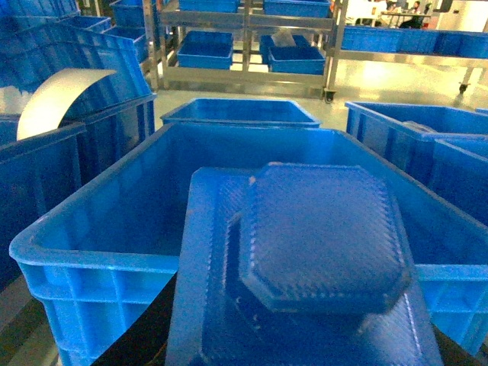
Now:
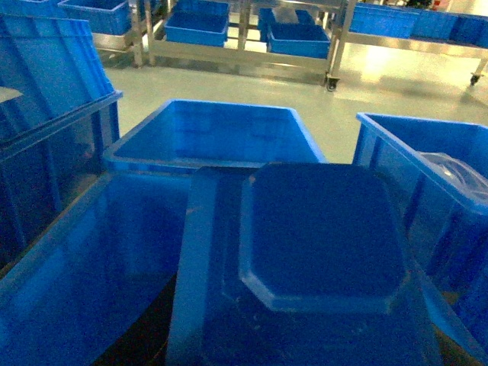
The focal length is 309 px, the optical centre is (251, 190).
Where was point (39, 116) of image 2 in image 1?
[111, 99]
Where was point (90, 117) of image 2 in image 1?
[136, 109]
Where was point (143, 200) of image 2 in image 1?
[192, 143]
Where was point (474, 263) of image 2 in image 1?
[428, 179]
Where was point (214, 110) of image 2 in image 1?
[230, 105]
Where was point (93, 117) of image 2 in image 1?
[138, 108]
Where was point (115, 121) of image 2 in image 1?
[152, 116]
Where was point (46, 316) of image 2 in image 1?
[150, 182]
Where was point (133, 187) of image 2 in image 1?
[185, 133]
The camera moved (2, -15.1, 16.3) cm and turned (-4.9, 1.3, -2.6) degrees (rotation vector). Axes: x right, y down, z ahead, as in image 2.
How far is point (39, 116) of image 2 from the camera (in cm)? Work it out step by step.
Same point in image 1: (111, 99)
Lens distortion: small
With the camera's turn undone = (111, 99) rotated by (4.9, -1.3, 2.6) degrees = (103, 62)
Shift in x = 103 - 39 = 64 px
Pixels from centre = 103 - 251 = -148 px
Depth = (focal length × move right - pixels from centre × move ahead) / shift = (309 × 2 - (-148) × 16.3) / 64 = (618 - (-2412.4)) / 64 = 3030.4 / 64 = 47.4 cm
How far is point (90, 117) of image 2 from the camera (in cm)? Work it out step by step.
Same point in image 1: (136, 109)
Lens distortion: small
With the camera's turn undone = (136, 109) rotated by (4.9, -1.3, 2.6) degrees = (129, 74)
Shift in y = 74 - 117 = -43 px
Pixels from centre = 74 - 190 = -116 px
Depth = (focal length × move down - pixels from centre × move ahead) / shift = (309 × (-15.1) - (-116) × 16.3) / (-43) = (-4665.9 - (-1890.8)) / (-43) = -2775.1 / (-43) = 64.5 cm
